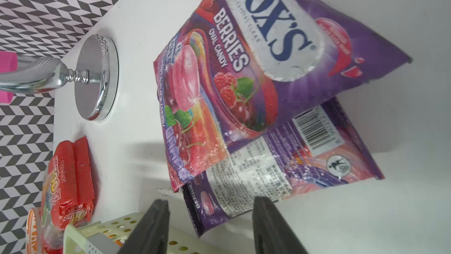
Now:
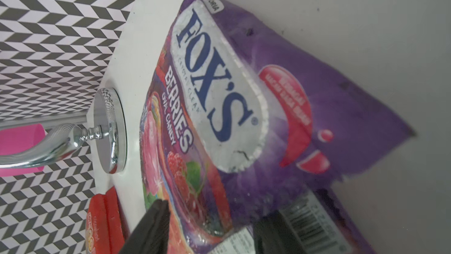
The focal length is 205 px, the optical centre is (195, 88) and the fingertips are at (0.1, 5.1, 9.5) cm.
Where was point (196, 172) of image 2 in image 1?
[248, 84]
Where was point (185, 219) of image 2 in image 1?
[226, 122]
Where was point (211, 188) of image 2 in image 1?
[262, 94]
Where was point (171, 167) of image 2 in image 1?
[217, 84]
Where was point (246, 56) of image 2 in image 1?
[305, 9]
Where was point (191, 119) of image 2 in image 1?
[249, 47]
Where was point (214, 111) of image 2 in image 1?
[275, 41]
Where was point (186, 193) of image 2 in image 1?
[232, 102]
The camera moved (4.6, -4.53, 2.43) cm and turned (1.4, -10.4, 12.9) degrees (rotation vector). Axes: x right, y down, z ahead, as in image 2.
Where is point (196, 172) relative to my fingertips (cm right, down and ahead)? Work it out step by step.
In image 1: (248, 84)
Lens distortion: small
With the camera's turn undone = (248, 84) rotated by (-1.4, 10.4, -12.9) degrees = (288, 72)
Shift in y = 72 − 172 = -100 px
Pixels from centre = 72 − 88 = -16 px
Depth = (focal length × move down − pixels from centre × move ahead) ÷ shift = (205 × (-4.53) − (-16) × 2.43) ÷ (-100) = (-928.65 − (-38.88)) ÷ (-100) = -889.77 ÷ (-100) = 8.9 cm
Right of the camera ≈ 0.0 cm
Down from the camera ≈ 3.4 cm
Offset = (right, down, depth) − fingertips = (0.0, 3.4, 8.9) − (0.1, 5.1, 9.5) = (-0.1, -1.7, -0.6) cm
Between the fingers? maybe
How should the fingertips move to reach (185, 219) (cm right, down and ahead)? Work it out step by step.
In image 1: (226, 122)
Lens distortion: small
With the camera's turn undone = (226, 122) rotated by (-1.4, 10.4, -12.9) degrees = (273, 116)
Shift in y = 116 − 219 = -103 px
Pixels from centre = 116 − 88 = 28 px
Depth = (focal length × move down − pixels from centre × move ahead) ÷ shift = (205 × (-4.53) − 28 × 2.43) ÷ (-103) = (-928.65 − 68.04) ÷ (-103) = -996.69 ÷ (-103) = 9.7 cm
Right of the camera ≈ -0.5 cm
Down from the camera ≈ 5.8 cm
Offset = (right, down, depth) − fingertips = (-0.5, 5.8, 9.7) − (0.1, 5.1, 9.5) = (-0.6, 0.7, 0.2) cm
Between the fingers? yes
